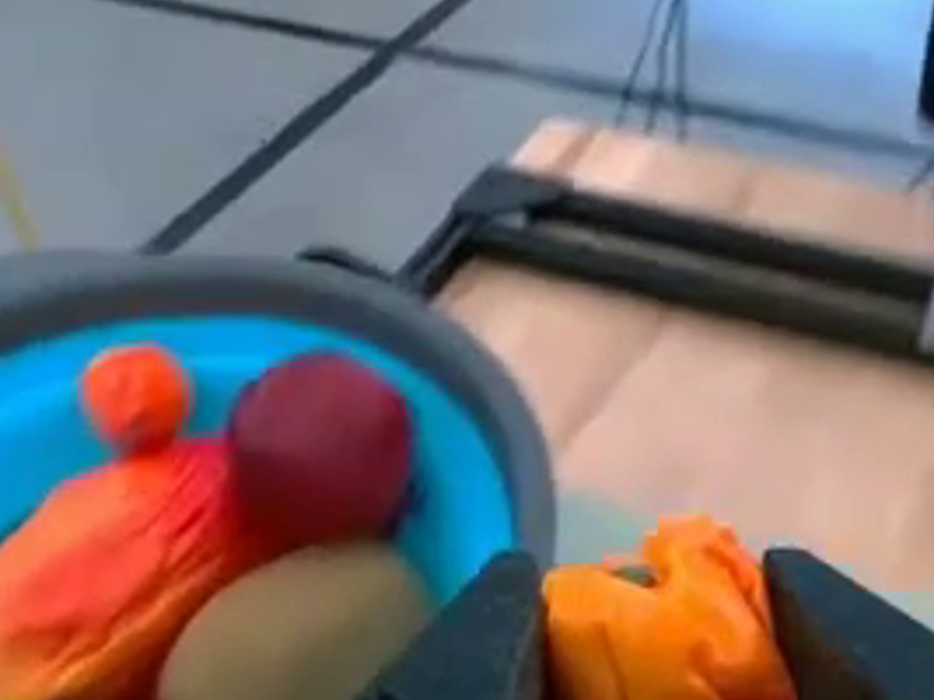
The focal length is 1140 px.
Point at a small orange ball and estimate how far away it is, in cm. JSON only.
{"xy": [138, 397], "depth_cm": 30.9}
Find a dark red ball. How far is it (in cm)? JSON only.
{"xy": [323, 421], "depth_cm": 27.2}
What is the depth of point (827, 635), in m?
0.085
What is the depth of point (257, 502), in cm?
27.8
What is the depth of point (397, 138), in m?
2.443
